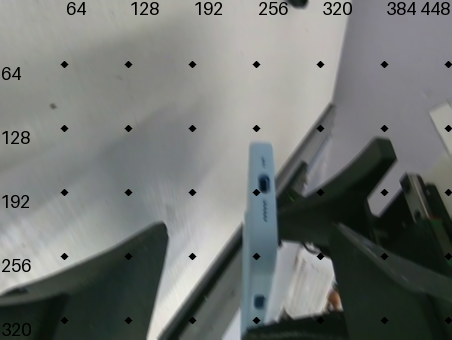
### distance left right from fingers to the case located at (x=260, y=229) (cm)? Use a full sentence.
Compared with the fingertips, the case located at (x=260, y=229) sits off to the side by 0.6 centimetres to the right.

